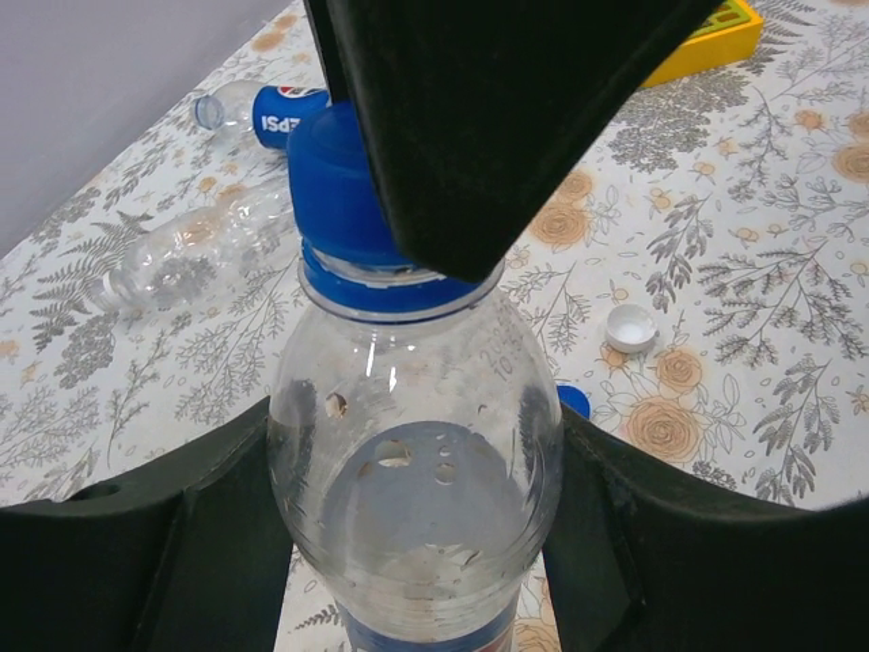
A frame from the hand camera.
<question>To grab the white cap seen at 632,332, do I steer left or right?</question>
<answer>right</answer>
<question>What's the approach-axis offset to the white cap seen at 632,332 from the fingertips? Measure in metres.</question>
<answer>0.138 metres</answer>
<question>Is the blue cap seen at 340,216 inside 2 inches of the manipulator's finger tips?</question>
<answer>no</answer>
